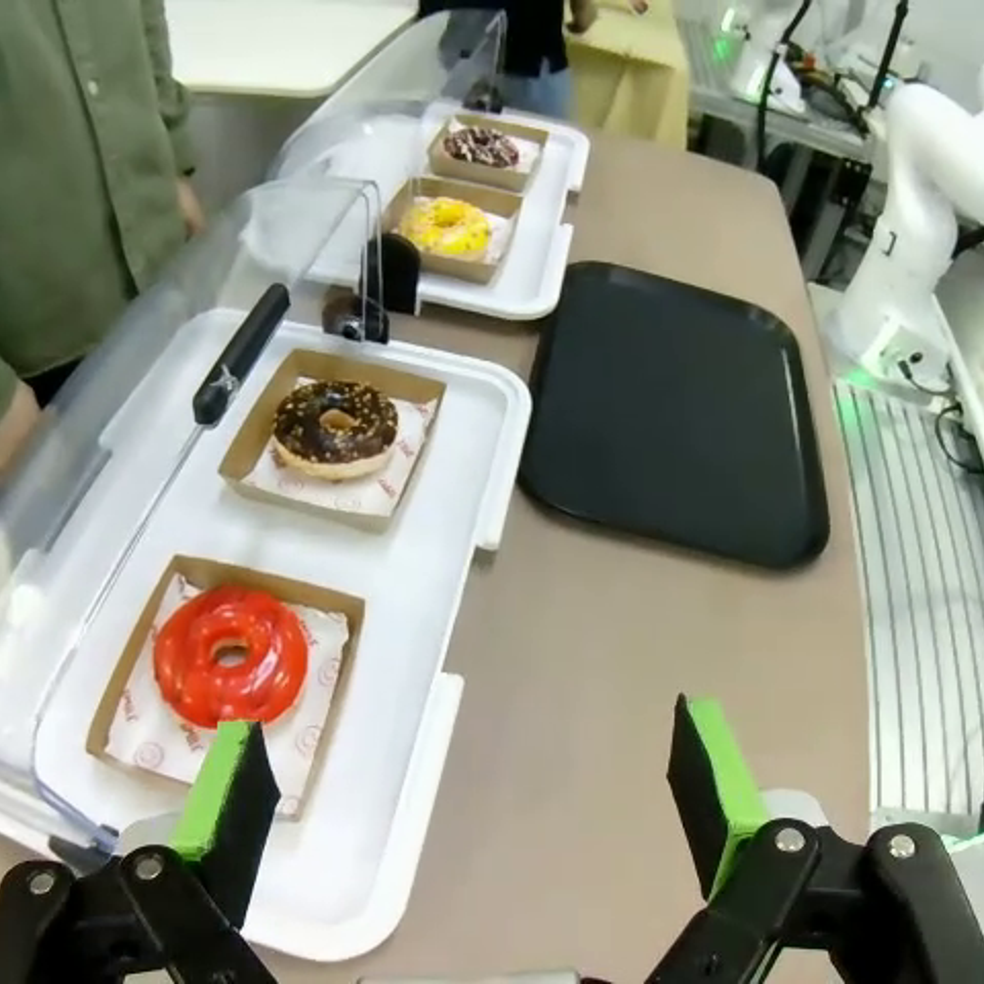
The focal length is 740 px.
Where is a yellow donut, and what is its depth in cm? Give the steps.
Pixel: (443, 226)
Edges: (403, 218), (488, 235)
Size in pixels = √((488 - 403)² + (235 - 218)²) = 87 px
Real size ≈ 8.8 cm
Distance = focal length × real size / size in pixels = 740 × 8.8 / 87 = 74.9 cm
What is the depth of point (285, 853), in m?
0.377
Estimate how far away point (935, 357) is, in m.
0.858
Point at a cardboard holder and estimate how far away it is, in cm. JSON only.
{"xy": [411, 388], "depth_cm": 58.3}
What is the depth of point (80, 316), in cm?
65.3
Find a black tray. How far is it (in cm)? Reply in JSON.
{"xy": [671, 431], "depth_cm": 60.7}
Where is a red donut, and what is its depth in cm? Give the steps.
Pixel: (212, 687)
Edges: (154, 657), (306, 657)
Size in pixels = 306 - 154 = 152 px
Real size ≈ 9.0 cm
Distance = focal length × real size / size in pixels = 740 × 9.0 / 152 = 43.8 cm
